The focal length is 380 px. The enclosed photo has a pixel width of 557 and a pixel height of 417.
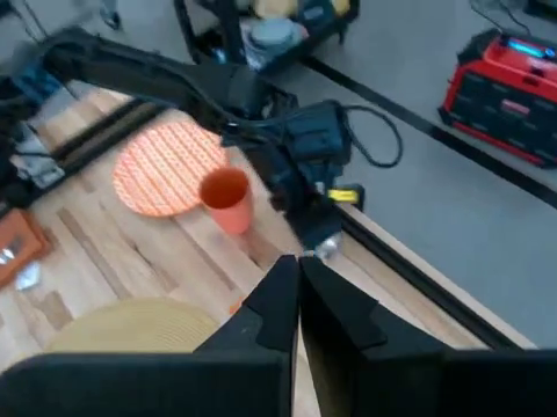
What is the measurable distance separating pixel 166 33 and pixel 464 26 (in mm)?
1722

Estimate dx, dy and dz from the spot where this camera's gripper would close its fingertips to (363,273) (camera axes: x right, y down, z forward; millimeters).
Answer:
(121, 79, 466)

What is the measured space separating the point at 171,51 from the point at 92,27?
0.69 meters

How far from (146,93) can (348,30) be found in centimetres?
203.7

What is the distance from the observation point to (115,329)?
56.2 centimetres

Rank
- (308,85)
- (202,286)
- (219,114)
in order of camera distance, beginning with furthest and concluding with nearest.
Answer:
1. (308,85)
2. (202,286)
3. (219,114)

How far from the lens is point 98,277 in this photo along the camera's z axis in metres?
0.61

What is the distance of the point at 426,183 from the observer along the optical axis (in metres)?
1.61

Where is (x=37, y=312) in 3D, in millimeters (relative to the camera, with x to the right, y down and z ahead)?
(-384, 165, 585)

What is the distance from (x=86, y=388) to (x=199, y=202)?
628 millimetres

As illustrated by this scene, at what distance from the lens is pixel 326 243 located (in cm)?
56.7

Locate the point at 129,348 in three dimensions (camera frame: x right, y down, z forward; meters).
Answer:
(-0.219, 0.205, 0.545)

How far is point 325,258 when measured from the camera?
59.1 centimetres

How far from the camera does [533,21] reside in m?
2.08

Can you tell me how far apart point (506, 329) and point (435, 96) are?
1.57 m

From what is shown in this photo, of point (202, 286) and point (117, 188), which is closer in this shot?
point (202, 286)

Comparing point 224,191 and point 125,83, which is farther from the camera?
point 224,191

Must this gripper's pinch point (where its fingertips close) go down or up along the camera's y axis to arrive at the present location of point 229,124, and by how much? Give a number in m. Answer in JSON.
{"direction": "up", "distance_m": 0.111}

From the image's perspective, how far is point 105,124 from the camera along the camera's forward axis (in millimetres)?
771

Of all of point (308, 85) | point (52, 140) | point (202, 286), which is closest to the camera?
point (202, 286)

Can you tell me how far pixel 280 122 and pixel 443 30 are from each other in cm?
209.3

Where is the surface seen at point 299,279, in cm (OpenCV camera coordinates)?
(0.5, 1.7, 9.2)

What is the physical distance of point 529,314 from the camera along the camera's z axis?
51.66 inches

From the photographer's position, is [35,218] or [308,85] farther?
[308,85]

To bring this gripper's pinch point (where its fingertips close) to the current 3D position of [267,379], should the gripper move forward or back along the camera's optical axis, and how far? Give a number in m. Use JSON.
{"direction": "back", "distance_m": 0.073}

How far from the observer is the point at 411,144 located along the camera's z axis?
172.6 cm

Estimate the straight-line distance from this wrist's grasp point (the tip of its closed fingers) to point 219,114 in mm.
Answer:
326
